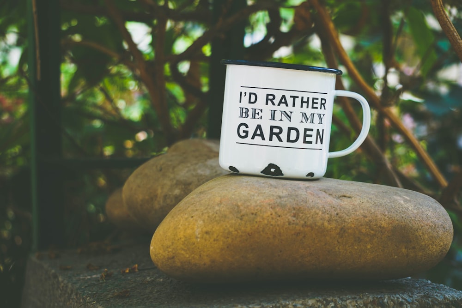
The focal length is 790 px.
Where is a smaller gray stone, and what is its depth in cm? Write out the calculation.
Pixel: (169, 179)
Edge pixels: (128, 212), (218, 142)
Apparent size = √((218 − 128)² + (212 − 142)²) = 114 px
Real size ≈ 9.7 cm
Depth = focal length × real size ÷ apparent size = 790 × 9.7 ÷ 114 = 67.2 cm
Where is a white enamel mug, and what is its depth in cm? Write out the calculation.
Pixel: (280, 119)
Edge pixels: (223, 117), (369, 122)
Apparent size = √((369 − 223)² + (122 − 117)²) = 146 px
Real size ≈ 10.5 cm
Depth = focal length × real size ÷ apparent size = 790 × 10.5 ÷ 146 = 56.8 cm
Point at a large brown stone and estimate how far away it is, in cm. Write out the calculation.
Pixel: (300, 232)
Edge pixels: (155, 234), (450, 230)
Apparent size = √((450 − 155)² + (234 − 230)²) = 295 px
Real size ≈ 20.8 cm
Depth = focal length × real size ÷ apparent size = 790 × 20.8 ÷ 295 = 55.7 cm
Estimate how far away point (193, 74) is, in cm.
92.7
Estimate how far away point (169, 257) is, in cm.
55.1
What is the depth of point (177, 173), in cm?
66.7
